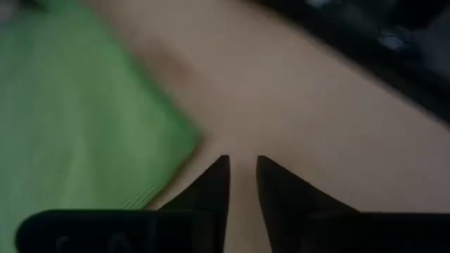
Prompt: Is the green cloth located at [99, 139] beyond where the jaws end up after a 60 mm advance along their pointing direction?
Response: no

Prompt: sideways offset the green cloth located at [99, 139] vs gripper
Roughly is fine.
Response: 94 mm left

